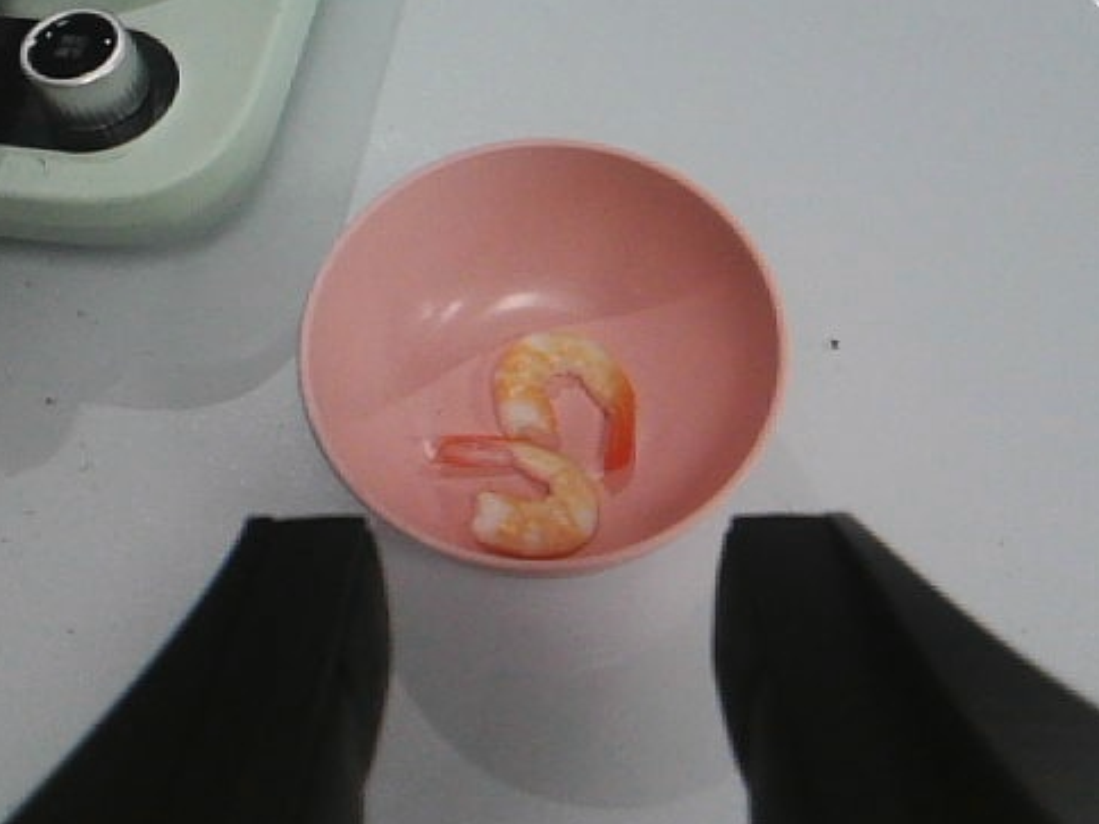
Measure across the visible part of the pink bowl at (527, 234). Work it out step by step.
Actual size ~ 12.9 cm
Edges: (408, 531), (675, 175)
Size in the image = sqrt((675 - 408)**2 + (531 - 175)**2) = 445 px
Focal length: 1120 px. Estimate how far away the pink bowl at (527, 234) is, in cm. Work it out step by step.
Distance = focal length * actual size / size in the image = 1120 * 12.9 / 445 = 32.5 cm
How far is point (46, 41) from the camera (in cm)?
33.9
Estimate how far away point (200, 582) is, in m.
0.34
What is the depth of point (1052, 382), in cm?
36.2
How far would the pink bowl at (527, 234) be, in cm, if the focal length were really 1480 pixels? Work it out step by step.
Distance = focal length * actual size / size in the image = 1480 * 12.9 / 445 = 42.9 cm
